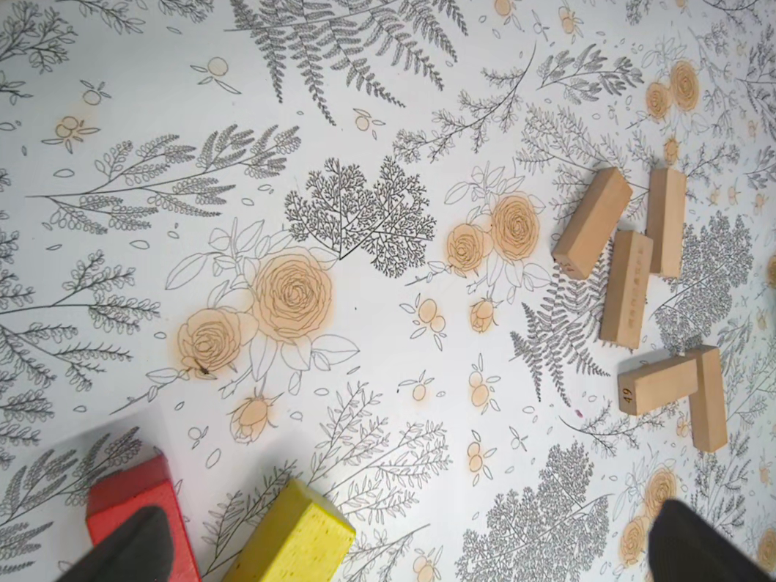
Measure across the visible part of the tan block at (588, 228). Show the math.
True size ≈ 7.9 cm
Opposite edges: (565, 273), (620, 172)
Size in pixels = sqrt((620 - 565)^2 + (273 - 172)^2) = 115 px
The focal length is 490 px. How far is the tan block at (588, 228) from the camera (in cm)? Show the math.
Depth = focal length * true size / size in pixels = 490 * 7.9 / 115 = 33.7 cm
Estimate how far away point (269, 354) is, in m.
0.233
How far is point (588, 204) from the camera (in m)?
0.331
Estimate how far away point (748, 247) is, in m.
0.447
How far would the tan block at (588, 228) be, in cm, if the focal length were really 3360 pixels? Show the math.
Depth = focal length * true size / size in pixels = 3360 * 7.9 / 115 = 230.8 cm
